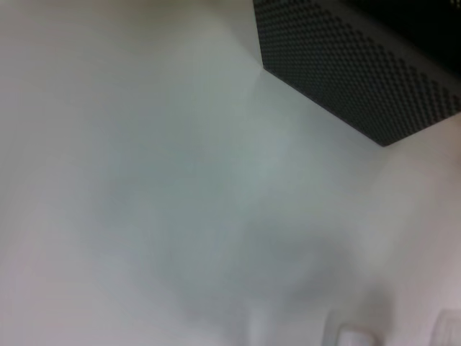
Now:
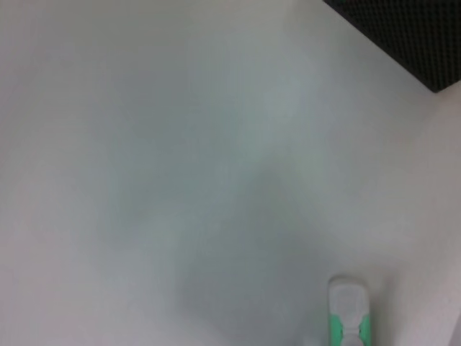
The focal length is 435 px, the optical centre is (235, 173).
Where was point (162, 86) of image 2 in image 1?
[149, 163]
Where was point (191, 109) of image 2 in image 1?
[177, 180]
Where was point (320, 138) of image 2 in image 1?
[290, 194]
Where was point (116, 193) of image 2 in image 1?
[118, 260]
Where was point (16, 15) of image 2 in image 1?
[18, 115]
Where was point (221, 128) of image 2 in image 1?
[204, 194]
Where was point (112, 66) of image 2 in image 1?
[105, 150]
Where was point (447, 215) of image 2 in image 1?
[407, 252]
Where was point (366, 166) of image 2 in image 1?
[332, 215]
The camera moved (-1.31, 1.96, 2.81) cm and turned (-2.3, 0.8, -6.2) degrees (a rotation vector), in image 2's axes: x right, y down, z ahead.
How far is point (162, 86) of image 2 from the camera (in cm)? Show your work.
Match in image 1: (149, 163)
Lens distortion: small
With the camera's turn undone = (149, 163) rotated by (2.3, -0.8, 6.2) degrees = (145, 136)
Shift in y = 136 - 86 = 50 px
Pixels from centre = 136 - 173 = -37 px
Depth = (focal length * move down - pixels from centre * move ahead) / shift = (435 * 1.96 - (-37) * 2.81) / 50 = (852.6 - (-103.97)) / 50 = 956.57 / 50 = 19.1 cm
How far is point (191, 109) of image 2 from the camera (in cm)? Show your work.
Match in image 1: (177, 180)
Lens distortion: small
With the camera's turn undone = (177, 180) rotated by (2.3, -0.8, 6.2) degrees = (171, 156)
Shift in y = 156 - 109 = 47 px
Pixels from centre = 156 - 173 = -17 px
Depth = (focal length * move down - pixels from centre * move ahead) / shift = (435 * 1.96 - (-17) * 2.81) / 47 = (852.6 - (-47.77)) / 47 = 900.37 / 47 = 19.2 cm
